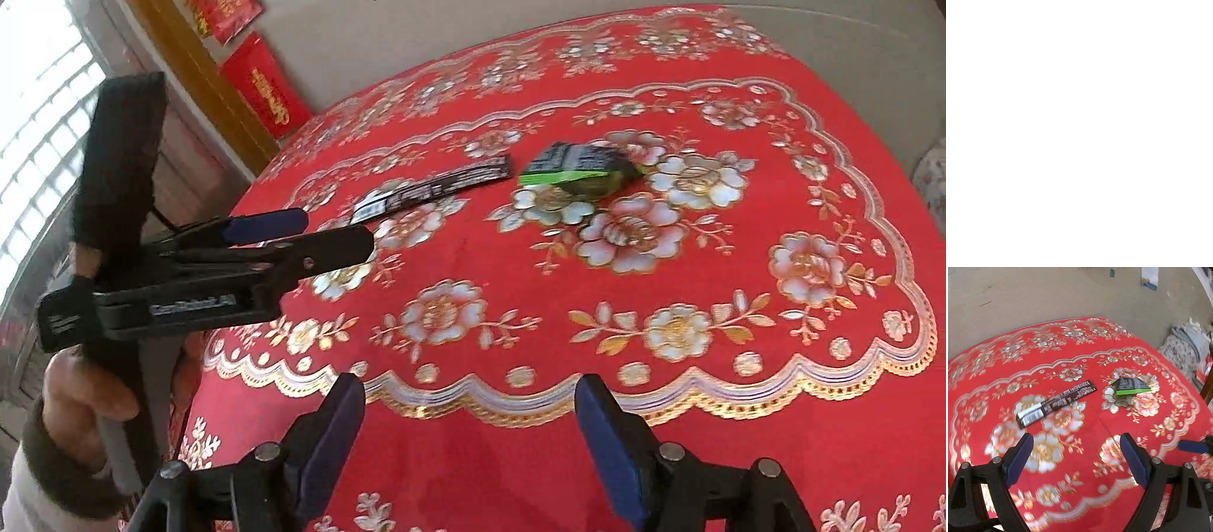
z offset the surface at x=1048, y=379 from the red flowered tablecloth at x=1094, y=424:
5.0 cm
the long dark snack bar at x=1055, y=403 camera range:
19.2 cm
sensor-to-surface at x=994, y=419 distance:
17.2 cm
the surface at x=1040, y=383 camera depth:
22.8 cm
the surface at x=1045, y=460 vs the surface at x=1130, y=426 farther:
the surface at x=1130, y=426
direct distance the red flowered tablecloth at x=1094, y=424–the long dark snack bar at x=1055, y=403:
6.8 cm
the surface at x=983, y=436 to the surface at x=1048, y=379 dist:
16.1 cm
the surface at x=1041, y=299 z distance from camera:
36.3 cm
